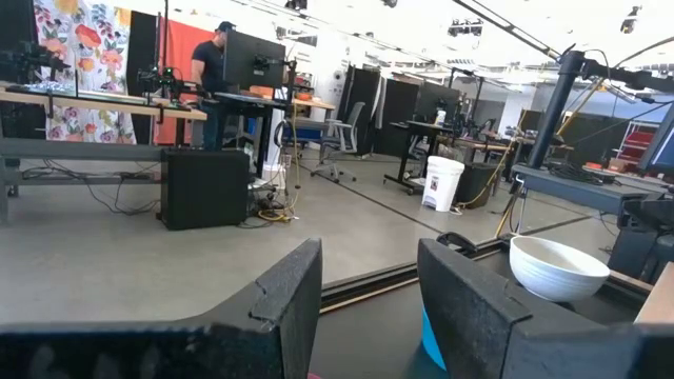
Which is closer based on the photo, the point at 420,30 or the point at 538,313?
the point at 538,313

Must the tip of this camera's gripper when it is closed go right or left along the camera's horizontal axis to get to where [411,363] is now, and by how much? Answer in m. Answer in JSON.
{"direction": "right", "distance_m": 0.067}

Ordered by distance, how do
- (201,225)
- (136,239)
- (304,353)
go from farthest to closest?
(201,225) > (136,239) > (304,353)

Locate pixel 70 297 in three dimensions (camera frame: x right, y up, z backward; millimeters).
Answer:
(-1364, -529, -1704)

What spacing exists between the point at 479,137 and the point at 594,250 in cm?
232.6

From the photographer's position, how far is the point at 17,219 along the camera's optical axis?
7.832ft

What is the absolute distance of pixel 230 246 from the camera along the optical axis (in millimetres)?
2537

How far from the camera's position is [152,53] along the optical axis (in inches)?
150.59

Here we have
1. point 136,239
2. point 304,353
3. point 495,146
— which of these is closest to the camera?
point 304,353

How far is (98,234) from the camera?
2.37m

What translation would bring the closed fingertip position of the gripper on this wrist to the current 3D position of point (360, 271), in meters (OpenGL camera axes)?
(0.143, -0.565, -2.437)

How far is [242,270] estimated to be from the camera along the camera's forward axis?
2.24 meters

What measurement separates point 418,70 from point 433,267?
21.709 feet

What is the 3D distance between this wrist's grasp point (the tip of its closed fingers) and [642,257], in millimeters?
1182

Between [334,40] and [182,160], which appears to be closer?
[182,160]

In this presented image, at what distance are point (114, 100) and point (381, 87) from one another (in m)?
3.89

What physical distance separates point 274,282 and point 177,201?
275.4cm

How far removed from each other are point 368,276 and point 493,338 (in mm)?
463

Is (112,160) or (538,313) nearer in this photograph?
(538,313)

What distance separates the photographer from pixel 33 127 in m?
2.44

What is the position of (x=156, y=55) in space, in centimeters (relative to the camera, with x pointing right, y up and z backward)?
(-204.5, 153.1, -376.5)

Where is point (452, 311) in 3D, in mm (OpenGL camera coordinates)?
(27, -28, -81)

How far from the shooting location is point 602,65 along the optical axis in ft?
3.47

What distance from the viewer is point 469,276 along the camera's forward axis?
77 millimetres

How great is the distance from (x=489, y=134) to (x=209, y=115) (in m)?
4.31

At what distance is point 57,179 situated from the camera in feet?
7.74

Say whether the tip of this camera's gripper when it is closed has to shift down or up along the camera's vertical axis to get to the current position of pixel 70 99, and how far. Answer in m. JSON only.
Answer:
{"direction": "up", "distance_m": 0.600}
